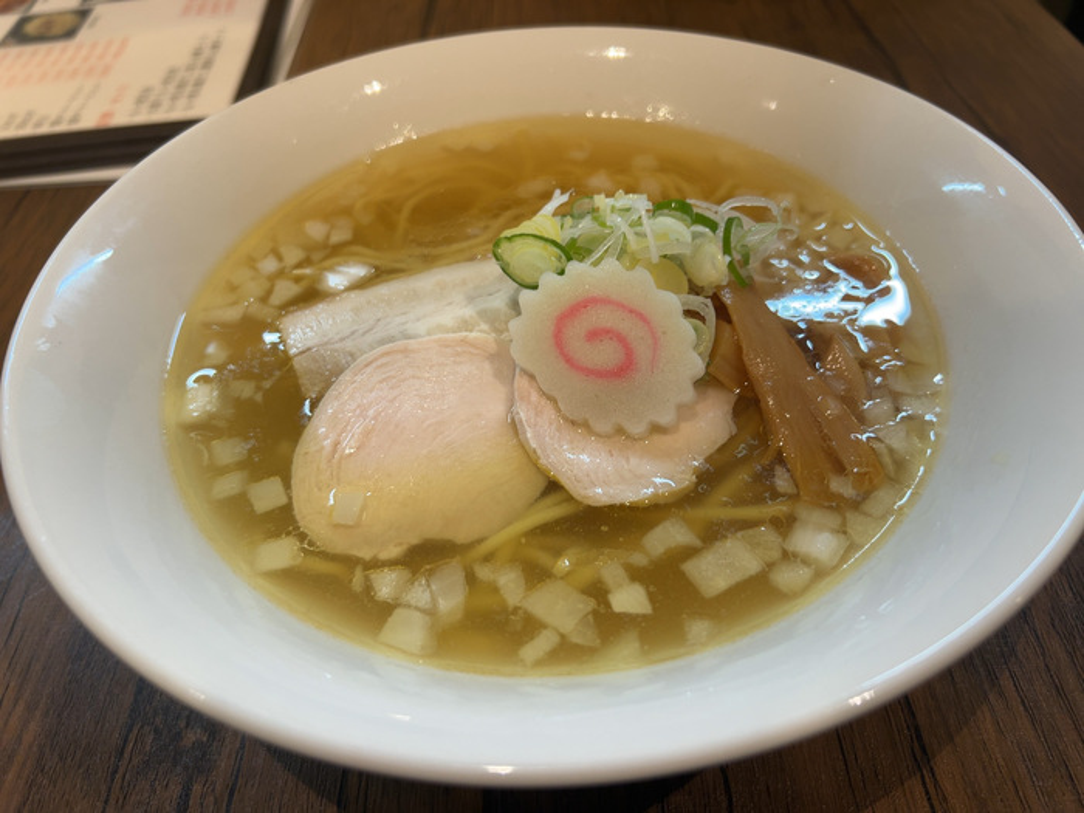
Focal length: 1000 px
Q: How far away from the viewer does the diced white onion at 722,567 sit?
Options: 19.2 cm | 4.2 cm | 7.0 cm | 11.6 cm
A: 19.2 cm
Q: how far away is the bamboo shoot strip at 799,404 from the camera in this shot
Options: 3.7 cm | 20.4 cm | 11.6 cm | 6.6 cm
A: 20.4 cm
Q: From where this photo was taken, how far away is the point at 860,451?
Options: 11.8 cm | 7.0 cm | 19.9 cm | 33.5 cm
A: 19.9 cm
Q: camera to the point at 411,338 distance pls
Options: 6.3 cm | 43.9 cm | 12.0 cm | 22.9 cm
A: 22.9 cm
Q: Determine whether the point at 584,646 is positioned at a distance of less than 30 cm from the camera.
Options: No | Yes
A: Yes
